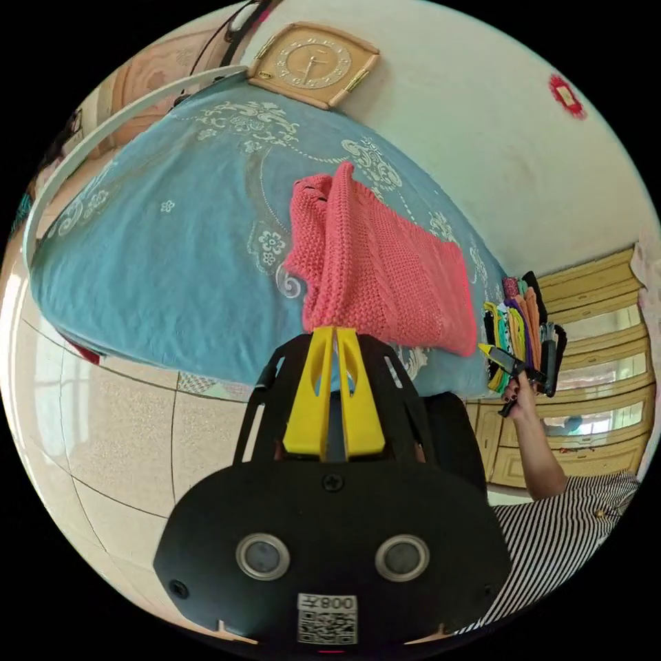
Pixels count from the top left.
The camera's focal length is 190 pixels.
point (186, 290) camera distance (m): 0.19
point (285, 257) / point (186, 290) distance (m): 0.15
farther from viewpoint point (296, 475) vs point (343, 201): point (343, 201)
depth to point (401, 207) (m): 0.49
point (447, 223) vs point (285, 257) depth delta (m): 0.42
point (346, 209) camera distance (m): 0.27
